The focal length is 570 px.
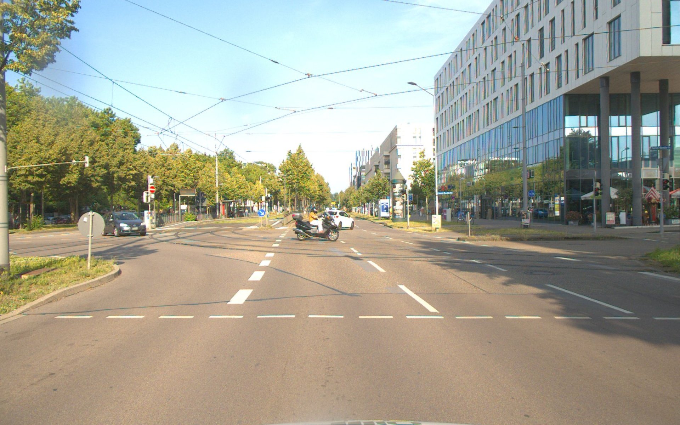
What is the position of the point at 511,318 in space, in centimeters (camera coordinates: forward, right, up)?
(800, 232, -145)

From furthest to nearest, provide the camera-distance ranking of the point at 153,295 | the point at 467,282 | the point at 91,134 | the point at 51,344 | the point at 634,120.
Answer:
the point at 91,134 > the point at 634,120 > the point at 467,282 > the point at 153,295 > the point at 51,344

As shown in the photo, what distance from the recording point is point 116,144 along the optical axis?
74392mm

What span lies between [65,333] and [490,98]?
6934 centimetres

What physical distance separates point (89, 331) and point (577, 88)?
46.4 meters

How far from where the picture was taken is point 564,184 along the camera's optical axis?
49131 millimetres

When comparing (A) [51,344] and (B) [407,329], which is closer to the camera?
(A) [51,344]

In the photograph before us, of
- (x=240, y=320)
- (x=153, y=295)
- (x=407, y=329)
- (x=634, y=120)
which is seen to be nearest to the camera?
(x=407, y=329)

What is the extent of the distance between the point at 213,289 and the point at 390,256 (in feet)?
25.6

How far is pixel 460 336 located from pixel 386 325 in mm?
1019

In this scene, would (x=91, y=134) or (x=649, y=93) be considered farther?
(x=91, y=134)

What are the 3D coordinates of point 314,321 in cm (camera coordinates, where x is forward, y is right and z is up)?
(766, -42, -144)

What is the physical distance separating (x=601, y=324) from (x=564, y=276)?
5.03 m

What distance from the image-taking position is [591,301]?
9399mm

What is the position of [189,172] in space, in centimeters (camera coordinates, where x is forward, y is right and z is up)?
(6445, -1759, 394)

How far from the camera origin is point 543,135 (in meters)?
53.8

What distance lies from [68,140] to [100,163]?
859cm

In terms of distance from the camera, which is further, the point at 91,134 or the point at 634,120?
the point at 91,134

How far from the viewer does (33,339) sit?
6.70 m

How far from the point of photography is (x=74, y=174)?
187ft

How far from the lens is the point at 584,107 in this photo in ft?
161

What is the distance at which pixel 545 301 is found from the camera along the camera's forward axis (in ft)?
30.7

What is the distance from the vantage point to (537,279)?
1199 centimetres
